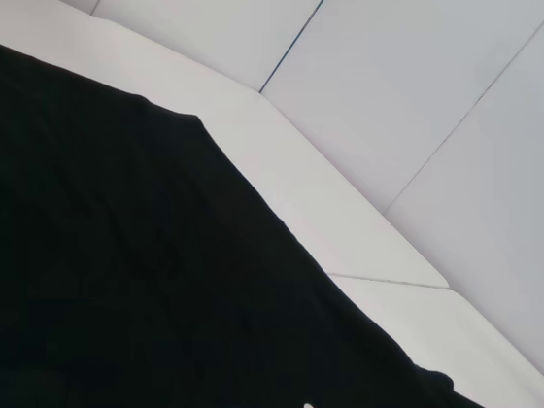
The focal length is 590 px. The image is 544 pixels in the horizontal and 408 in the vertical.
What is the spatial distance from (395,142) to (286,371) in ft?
2.19

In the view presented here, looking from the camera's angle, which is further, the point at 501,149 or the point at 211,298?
the point at 501,149

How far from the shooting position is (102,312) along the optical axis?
0.36 meters

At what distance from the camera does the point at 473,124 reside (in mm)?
948

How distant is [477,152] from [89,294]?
73.3 cm

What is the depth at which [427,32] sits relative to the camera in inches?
39.70

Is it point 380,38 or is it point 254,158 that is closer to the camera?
point 254,158

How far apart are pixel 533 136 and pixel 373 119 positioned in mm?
273

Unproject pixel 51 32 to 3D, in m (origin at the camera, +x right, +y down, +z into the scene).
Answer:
(-0.268, -0.208, 0.723)

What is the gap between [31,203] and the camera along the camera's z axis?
1.334ft

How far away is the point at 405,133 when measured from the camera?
1.02 m

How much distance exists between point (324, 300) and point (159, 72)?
470 mm

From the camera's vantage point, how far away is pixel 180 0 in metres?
0.99

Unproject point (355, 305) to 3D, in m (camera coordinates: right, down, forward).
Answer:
(0.085, 0.104, 0.608)

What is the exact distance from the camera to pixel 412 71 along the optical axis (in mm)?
1020

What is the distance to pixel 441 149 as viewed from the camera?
38.50 inches

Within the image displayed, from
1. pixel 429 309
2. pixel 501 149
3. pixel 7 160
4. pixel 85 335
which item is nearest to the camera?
pixel 85 335

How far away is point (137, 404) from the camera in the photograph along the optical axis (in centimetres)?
32.1

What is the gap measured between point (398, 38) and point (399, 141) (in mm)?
181

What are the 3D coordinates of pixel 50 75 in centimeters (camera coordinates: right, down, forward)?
(-22.3, -12.9, 59.8)

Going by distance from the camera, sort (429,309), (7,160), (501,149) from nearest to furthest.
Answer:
(7,160)
(429,309)
(501,149)

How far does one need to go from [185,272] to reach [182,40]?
68.1 cm

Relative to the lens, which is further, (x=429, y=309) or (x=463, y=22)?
(x=463, y=22)
